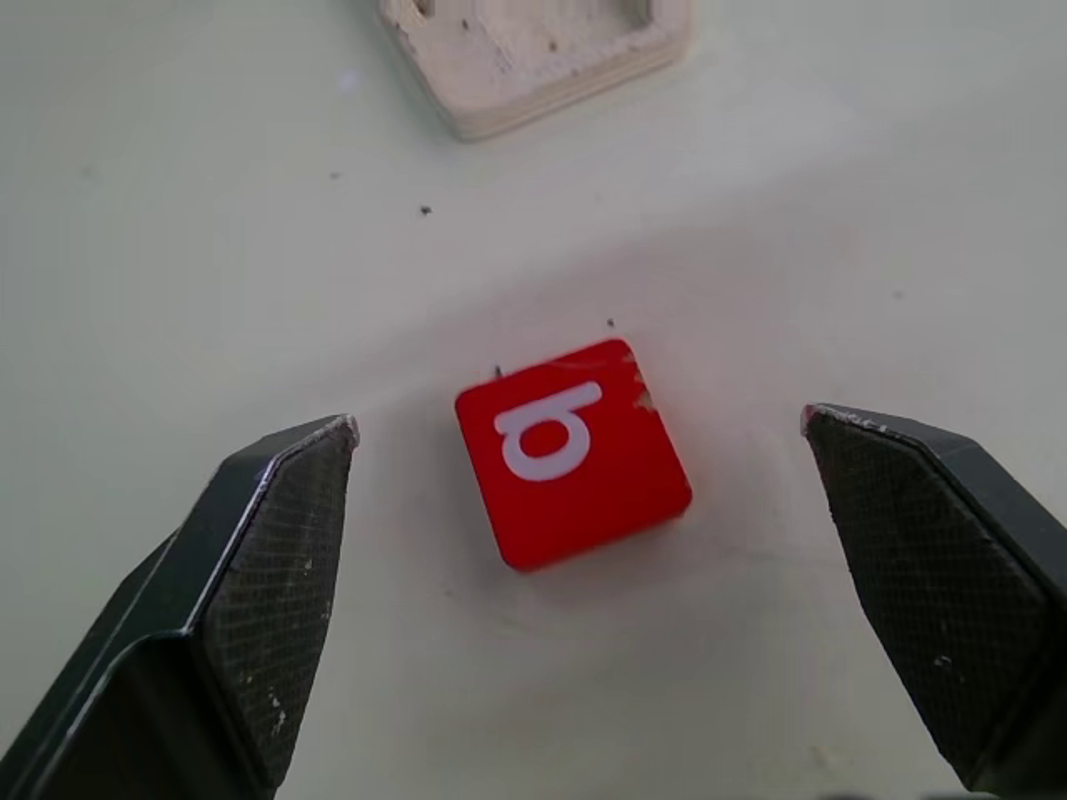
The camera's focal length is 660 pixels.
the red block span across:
3 centimeters
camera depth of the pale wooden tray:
15 centimeters
